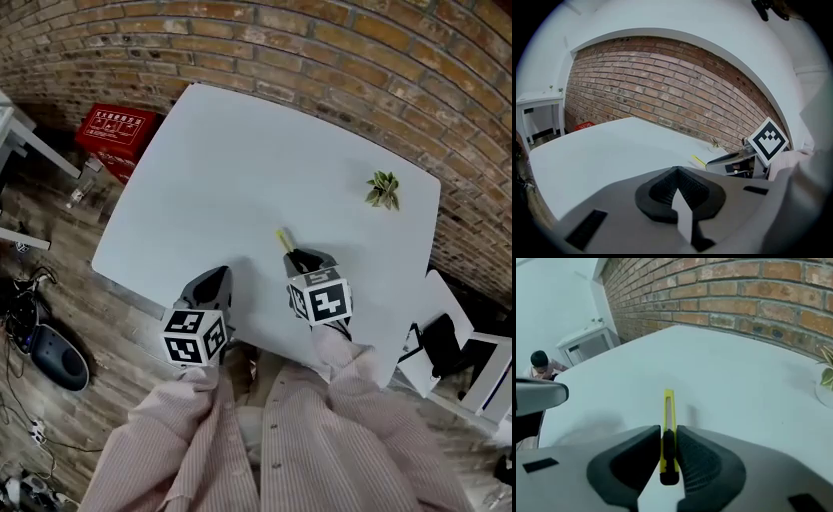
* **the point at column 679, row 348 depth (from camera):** 36 centimetres.
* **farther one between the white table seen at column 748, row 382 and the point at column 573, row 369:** The point at column 573, row 369.
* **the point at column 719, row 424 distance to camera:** 16 centimetres.
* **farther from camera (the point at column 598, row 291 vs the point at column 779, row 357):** The point at column 598, row 291.
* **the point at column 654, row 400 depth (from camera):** 21 centimetres.
